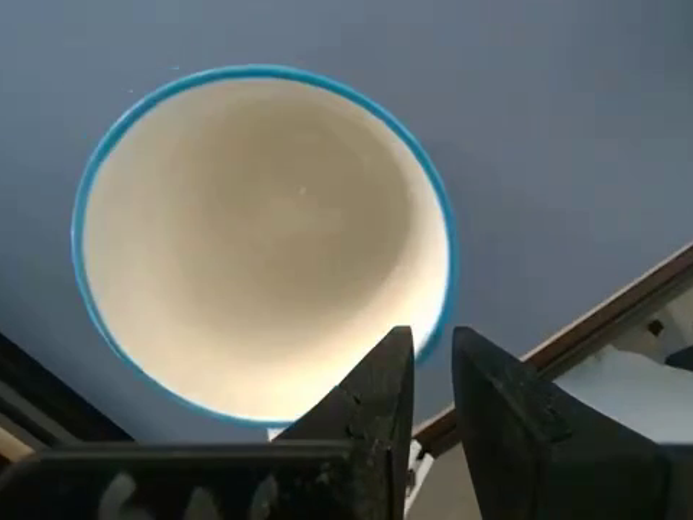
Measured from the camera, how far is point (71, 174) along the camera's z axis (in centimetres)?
21.4

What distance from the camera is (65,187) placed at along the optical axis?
0.711 ft

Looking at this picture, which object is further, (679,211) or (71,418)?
(71,418)

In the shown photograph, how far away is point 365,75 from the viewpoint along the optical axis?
0.197 meters

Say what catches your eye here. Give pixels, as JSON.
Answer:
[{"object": "blue-rimmed mug", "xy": [264, 237]}]

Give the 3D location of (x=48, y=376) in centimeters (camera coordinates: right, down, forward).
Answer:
(-15.1, 5.9, 25.1)

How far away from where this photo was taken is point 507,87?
0.197m

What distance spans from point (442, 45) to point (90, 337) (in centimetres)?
21.6

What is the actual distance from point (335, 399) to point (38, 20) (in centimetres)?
20.5

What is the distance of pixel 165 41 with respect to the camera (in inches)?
7.64

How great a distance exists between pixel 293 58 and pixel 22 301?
0.172 metres

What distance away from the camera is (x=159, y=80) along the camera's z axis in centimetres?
20.0

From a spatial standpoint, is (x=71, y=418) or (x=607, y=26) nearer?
(x=607, y=26)

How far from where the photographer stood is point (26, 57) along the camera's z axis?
19.8cm

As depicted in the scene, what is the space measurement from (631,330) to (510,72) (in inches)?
5.94

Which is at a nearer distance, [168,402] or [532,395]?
[532,395]

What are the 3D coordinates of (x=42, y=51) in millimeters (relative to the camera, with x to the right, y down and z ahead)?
(-120, -83, 197)

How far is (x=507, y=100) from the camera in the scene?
0.199 meters
